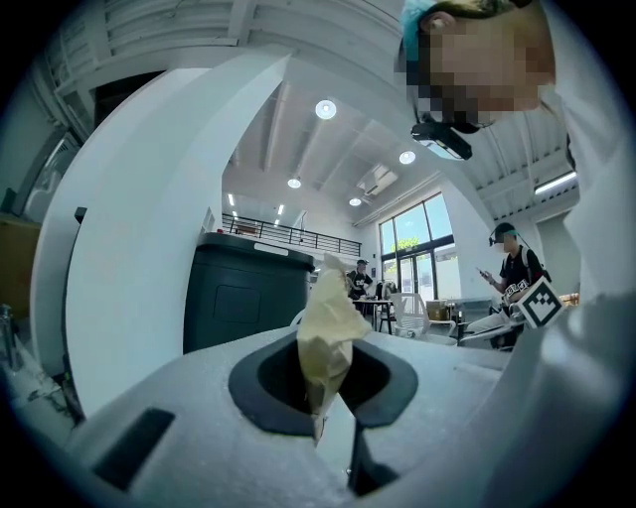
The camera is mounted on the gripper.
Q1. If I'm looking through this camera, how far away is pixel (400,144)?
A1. It's roughly 404.5 centimetres from the lens.

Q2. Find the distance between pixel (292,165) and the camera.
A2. I'd say 553.4 centimetres.

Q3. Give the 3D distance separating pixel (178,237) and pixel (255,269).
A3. Looks like 28.2 centimetres.

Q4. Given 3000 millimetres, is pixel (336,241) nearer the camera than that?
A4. No.

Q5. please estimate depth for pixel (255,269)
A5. About 52.3 centimetres.

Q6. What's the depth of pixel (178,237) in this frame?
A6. Around 28.2 centimetres.

